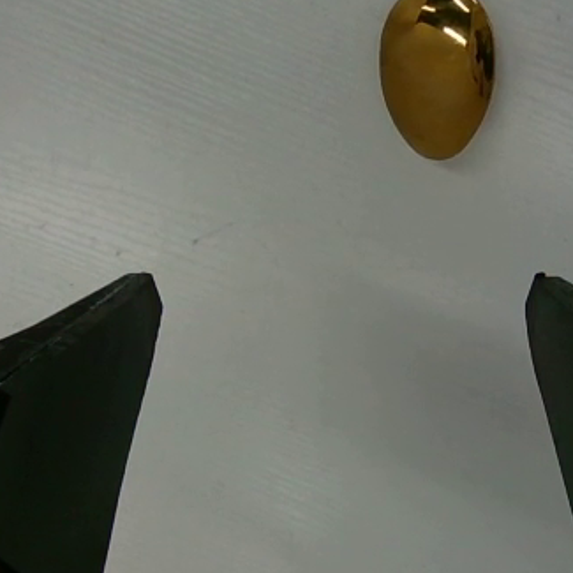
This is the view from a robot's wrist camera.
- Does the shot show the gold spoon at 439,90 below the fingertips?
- no
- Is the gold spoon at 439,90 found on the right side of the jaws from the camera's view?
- yes
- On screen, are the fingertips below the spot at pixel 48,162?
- yes
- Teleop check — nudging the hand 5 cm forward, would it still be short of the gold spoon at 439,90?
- yes
